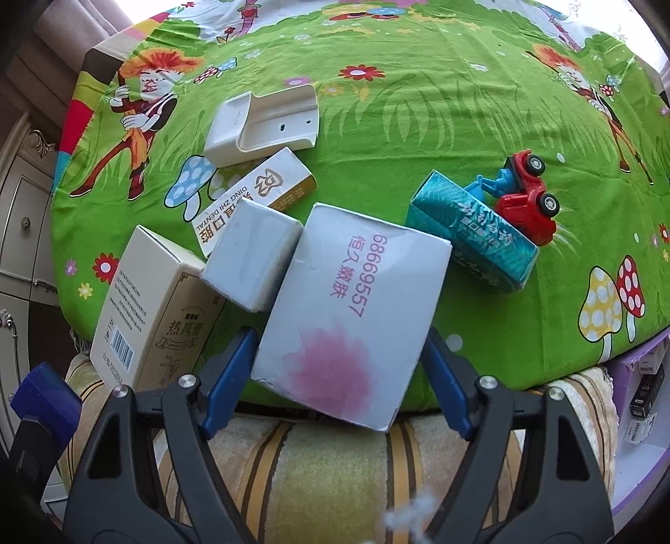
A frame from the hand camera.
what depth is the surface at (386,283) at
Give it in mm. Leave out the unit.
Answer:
103
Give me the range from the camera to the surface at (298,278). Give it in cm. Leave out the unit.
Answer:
10.8
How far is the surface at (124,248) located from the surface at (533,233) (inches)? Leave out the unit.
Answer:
12.0
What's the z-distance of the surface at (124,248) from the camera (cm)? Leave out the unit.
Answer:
17.2
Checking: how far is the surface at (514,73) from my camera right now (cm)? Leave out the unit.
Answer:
17.6
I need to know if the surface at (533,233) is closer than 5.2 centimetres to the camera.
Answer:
no
